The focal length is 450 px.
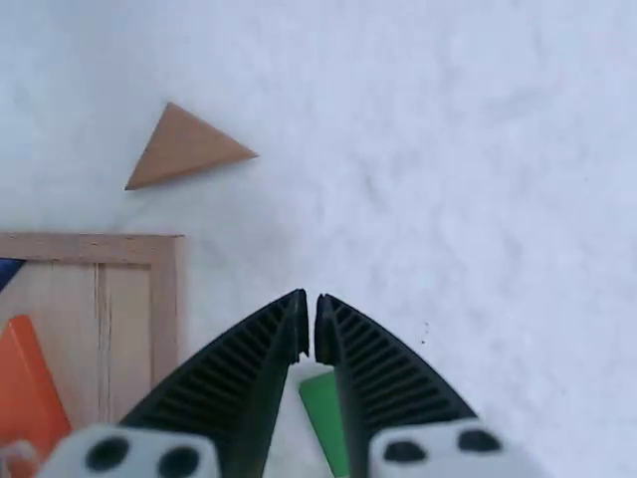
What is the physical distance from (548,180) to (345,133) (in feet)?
0.228

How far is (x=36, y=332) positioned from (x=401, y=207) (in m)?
0.151

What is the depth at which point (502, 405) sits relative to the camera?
0.160 metres

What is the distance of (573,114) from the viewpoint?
0.146 m

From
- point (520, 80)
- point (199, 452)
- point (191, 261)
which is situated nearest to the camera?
point (199, 452)

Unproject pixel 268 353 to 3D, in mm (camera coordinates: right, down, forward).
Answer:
(-14, 27, 105)

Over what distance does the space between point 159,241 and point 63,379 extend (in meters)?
0.071

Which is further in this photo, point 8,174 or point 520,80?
point 8,174

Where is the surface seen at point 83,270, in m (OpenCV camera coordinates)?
(-0.095, 0.012, 0.173)

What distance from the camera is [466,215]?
15.4cm

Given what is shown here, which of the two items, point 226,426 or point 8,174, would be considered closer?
point 226,426

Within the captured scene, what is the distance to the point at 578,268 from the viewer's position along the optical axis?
151mm

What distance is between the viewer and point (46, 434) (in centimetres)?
17.8

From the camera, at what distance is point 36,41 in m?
0.166

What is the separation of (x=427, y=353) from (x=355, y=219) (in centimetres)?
5.4

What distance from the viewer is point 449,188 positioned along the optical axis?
15.4 centimetres

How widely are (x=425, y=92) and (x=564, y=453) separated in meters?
0.136

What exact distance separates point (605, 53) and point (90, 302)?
202mm

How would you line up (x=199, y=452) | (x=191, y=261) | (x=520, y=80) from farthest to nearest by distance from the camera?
(x=191, y=261), (x=520, y=80), (x=199, y=452)

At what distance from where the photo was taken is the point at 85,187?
0.170m

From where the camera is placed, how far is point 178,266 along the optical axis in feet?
0.554

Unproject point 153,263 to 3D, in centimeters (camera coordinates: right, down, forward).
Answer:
(-6.6, 0.9, 16.9)
